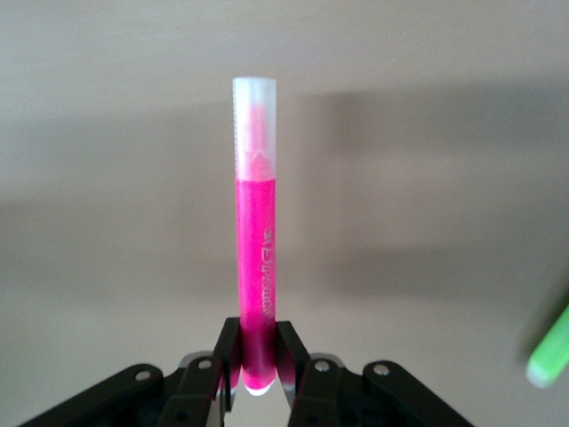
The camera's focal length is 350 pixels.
Question: If image x increased to the left instead, would the x of the green pen seen at (548, 362) minus the x of the magenta-pink pen seen at (253, 92) be negative or positive?
Answer: Negative.

Question: If the photo were a map with north at the top, would the green pen seen at (548, 362) be north of the magenta-pink pen seen at (253, 92)?
Answer: No.

Question: With zero at the image's left edge, would a horizontal ruler reading at the green pen seen at (548, 362) exceed one at the magenta-pink pen seen at (253, 92)?
Answer: Yes.

